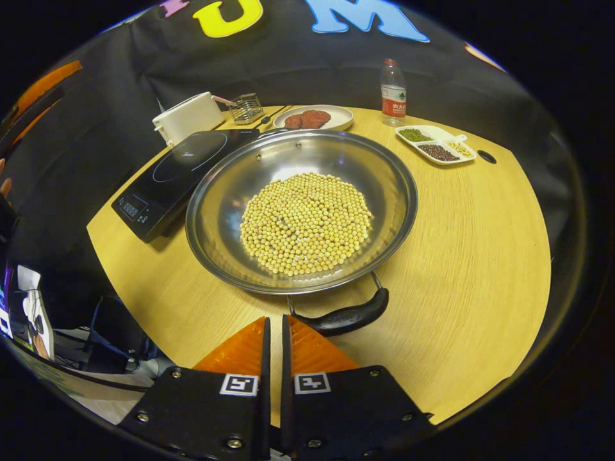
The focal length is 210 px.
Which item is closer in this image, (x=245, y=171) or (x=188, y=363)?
(x=188, y=363)

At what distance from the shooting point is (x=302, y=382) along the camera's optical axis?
0.205 feet

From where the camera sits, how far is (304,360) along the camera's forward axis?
8.6 cm

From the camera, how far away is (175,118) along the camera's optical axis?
417mm

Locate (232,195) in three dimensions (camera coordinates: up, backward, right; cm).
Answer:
(5.8, -27.6, -10.6)

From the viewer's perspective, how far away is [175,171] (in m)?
0.329

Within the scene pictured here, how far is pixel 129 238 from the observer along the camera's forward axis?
29.7cm

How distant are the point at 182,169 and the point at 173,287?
0.836 feet

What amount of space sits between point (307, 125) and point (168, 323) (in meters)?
0.515

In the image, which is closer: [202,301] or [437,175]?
[202,301]

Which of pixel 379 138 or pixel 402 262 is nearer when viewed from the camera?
pixel 402 262

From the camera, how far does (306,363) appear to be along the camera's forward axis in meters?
0.083

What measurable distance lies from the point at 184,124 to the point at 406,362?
0.755 meters

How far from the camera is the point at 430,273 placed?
20.8 cm

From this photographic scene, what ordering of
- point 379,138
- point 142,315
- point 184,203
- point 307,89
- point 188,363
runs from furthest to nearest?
point 307,89 → point 379,138 → point 184,203 → point 142,315 → point 188,363

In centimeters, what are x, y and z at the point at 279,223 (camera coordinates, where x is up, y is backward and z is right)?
(1.1, -26.0, -3.5)

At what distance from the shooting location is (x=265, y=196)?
0.290 m

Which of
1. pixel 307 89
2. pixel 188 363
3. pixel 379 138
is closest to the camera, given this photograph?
pixel 188 363

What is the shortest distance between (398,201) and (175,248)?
321 mm

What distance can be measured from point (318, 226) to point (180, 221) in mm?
237

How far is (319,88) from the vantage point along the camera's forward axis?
1.658 ft

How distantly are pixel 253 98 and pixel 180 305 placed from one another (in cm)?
66.0

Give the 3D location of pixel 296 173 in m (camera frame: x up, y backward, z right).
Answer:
(0.099, -0.306, -0.014)
